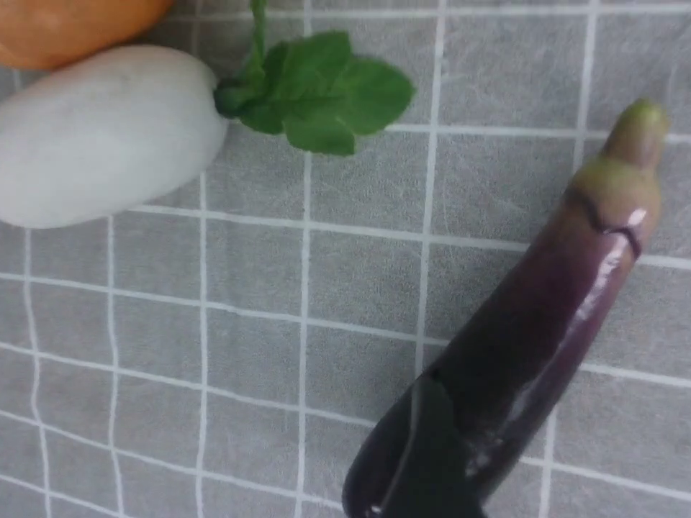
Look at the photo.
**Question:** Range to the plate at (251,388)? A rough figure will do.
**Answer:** I can't answer that: there isn't a plate in the photo.

**Question:** Measure how far the spot at pixel (540,278) and the spot at pixel (617,29) are from each other. A rough figure will do.
**Answer:** 0.09m

**Question:** From where this photo was taken, how far away is the purple eggplant at (560,302)? A rough figure will do.
**Answer:** 0.19m

**Question:** Estimate the camera's range to the spot at pixel (265,465). A rough figure will do.
**Answer:** 0.30m

